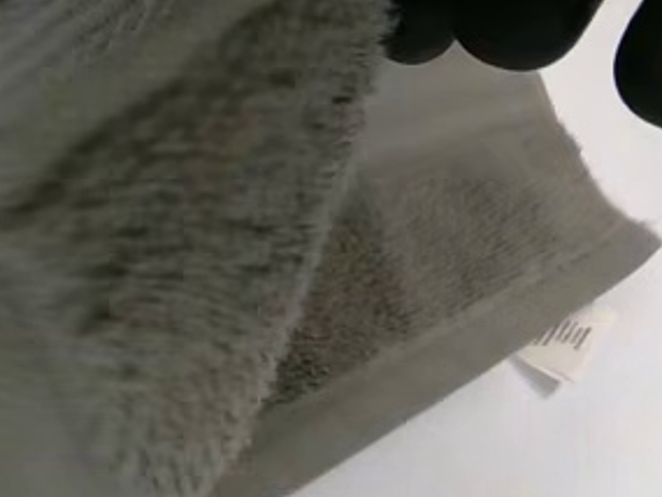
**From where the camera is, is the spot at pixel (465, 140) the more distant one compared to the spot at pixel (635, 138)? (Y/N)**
N

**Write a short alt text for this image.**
Blurry close-up of a grey towel-like cloth with a tag on a white surface, with black gripper tips at the top.

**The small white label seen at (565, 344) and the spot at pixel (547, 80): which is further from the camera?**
Comparing how far the small white label seen at (565, 344) and the spot at pixel (547, 80) are from the camera, the farther is the spot at pixel (547, 80).

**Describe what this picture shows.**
A close-up of a folded grey fuzzy cloth, with a small tag at its edge, lies on a white surface below some dark rounded gripper parts.

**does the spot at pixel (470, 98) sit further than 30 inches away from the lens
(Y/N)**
N

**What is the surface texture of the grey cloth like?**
It has a fuzzy, looped pile like terry cloth, with a smoother flat band along one edge.

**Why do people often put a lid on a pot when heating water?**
A lid traps heat and steam, so the water boils faster and uses less energy.

